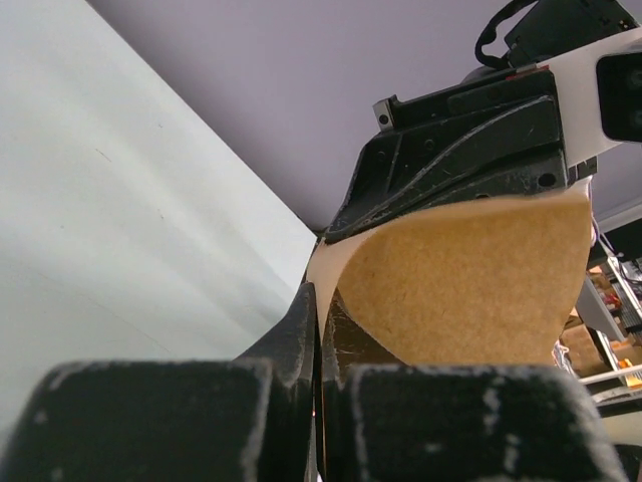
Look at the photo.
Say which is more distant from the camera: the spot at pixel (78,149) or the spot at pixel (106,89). spot at pixel (106,89)
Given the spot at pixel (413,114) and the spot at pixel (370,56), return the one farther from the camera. spot at pixel (370,56)
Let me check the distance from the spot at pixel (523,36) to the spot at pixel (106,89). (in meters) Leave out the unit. 0.617
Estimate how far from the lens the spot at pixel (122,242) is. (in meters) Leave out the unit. 0.522
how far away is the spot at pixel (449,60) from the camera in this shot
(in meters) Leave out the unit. 0.684
